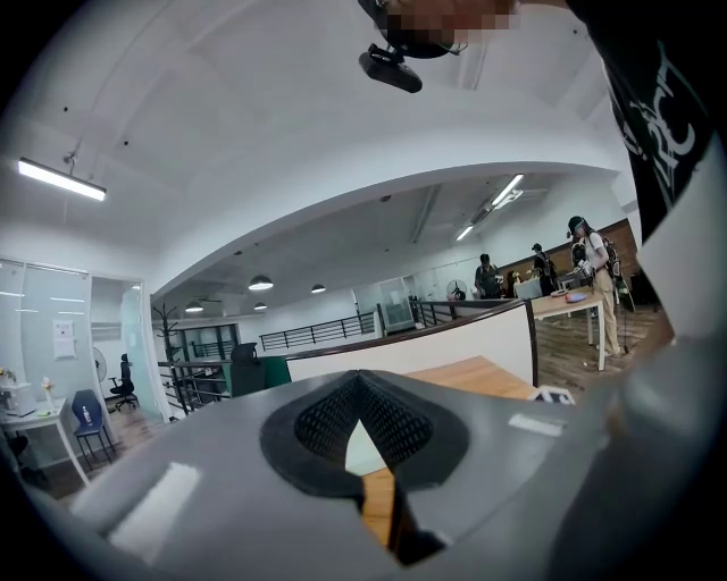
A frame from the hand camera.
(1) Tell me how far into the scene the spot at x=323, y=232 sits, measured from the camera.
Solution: ~385.3 cm
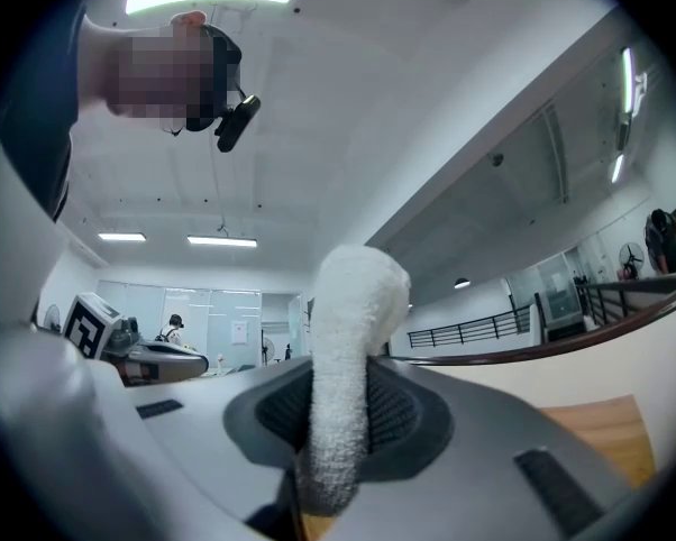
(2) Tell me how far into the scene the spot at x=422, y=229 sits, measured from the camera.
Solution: ~352.5 cm
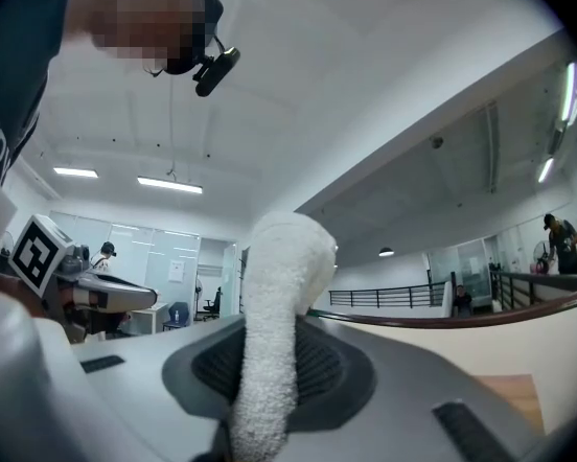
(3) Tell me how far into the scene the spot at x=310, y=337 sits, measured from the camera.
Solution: ~7.3 cm
